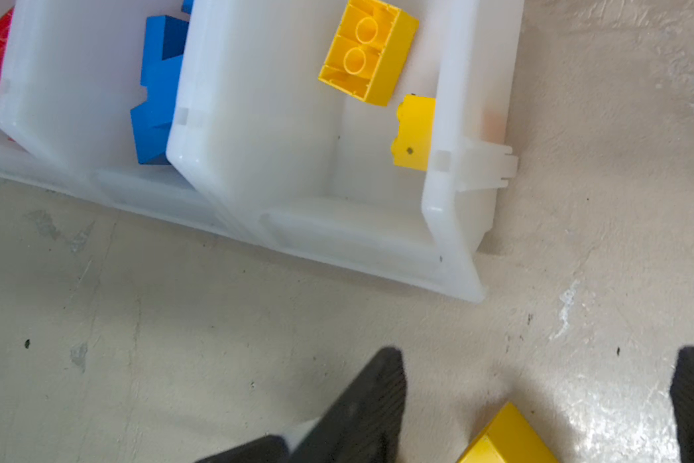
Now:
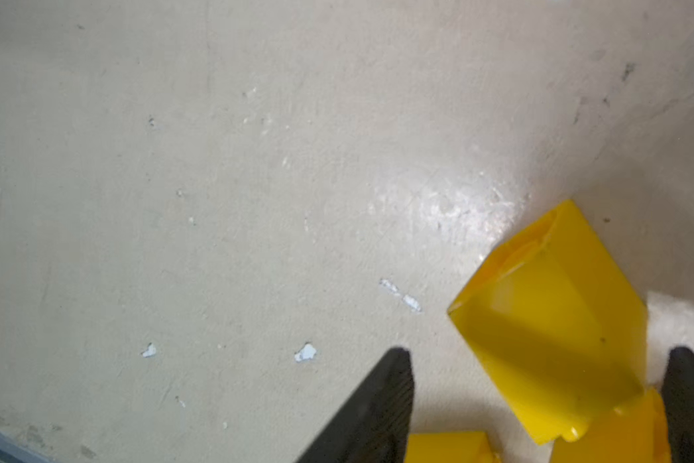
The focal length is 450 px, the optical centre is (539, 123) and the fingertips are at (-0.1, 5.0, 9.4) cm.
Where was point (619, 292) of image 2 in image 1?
[539, 459]
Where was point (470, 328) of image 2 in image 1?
out of view
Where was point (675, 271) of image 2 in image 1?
[576, 439]
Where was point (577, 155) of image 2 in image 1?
[510, 372]
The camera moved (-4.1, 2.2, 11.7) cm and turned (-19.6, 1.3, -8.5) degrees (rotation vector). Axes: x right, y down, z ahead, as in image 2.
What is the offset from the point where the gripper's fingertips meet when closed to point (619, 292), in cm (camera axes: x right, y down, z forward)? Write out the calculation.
Match in image 1: (539, 459)
Lens distortion: small
Corrected for the turn = (539, 459) rotated by (19.6, -1.3, 8.5) degrees = (498, 259)
Parallax in x = 498 - 619 = -121 px
Pixels from centre = 498 - 539 = -41 px
Depth = (focal length × move right - pixels from centre × move ahead) / parallax = (450 × (-4.1) - (-41) × 11.7) / (-121) = (-1845 - (-479.7)) / (-121) = -1365.3 / (-121) = 11.3 cm
Right of the camera ≈ 2.0 cm
Down from the camera ≈ 3.9 cm
Offset = (right, down, depth) - fingertips = (2.0, 3.9, 11.3) - (-0.1, 5.0, 9.4) = (2.1, -1.1, 1.9) cm
Is that point where the fingertips would close? no
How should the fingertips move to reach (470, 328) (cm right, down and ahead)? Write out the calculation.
Match in image 1: out of view, so can't triangulate
Depth ≈ 10.8 cm
Right of the camera ≈ -1.7 cm
Down from the camera ≈ 4.6 cm
Offset = (right, down, depth) - fingertips = (-1.7, 4.6, 10.8) - (-0.1, 5.0, 9.4) = (-1.6, -0.4, 1.4) cm
Is that point where the fingertips would close? maybe
